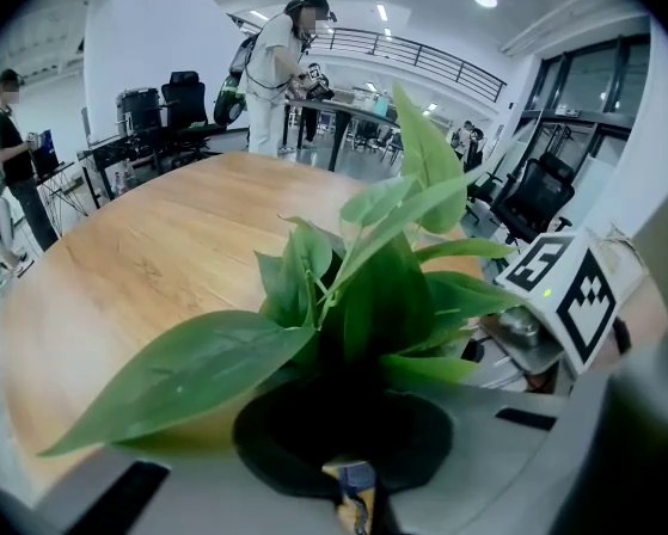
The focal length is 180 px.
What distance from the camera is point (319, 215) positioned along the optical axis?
1.332 feet

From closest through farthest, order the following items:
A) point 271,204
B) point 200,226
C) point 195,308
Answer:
point 195,308 < point 200,226 < point 271,204

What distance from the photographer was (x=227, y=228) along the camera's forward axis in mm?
311

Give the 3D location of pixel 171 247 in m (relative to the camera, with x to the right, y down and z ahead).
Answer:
(-0.280, -0.036, 0.249)

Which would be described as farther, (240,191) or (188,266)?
(240,191)

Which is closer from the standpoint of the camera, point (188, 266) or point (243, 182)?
point (188, 266)

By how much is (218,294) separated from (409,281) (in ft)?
0.759

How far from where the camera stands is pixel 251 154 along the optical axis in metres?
0.684

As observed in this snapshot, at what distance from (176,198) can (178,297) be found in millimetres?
326

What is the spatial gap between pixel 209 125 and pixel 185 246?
2246 millimetres

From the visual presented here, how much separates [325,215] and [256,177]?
0.288 meters

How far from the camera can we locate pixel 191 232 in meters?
0.285

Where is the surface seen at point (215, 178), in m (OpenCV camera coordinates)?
(-0.359, -0.273, 0.462)

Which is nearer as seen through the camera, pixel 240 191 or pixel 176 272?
pixel 176 272

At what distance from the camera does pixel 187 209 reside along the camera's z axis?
330mm

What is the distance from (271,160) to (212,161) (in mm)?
237

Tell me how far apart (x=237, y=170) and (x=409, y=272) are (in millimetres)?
654

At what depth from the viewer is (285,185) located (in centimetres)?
49.0

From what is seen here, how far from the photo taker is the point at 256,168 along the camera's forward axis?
559mm

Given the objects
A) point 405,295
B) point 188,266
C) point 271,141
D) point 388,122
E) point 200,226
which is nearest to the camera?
point 405,295

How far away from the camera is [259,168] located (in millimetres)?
562

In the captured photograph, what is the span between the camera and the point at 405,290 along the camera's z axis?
0.105 metres

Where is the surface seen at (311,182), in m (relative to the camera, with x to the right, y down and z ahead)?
(-0.072, -0.273, 0.544)
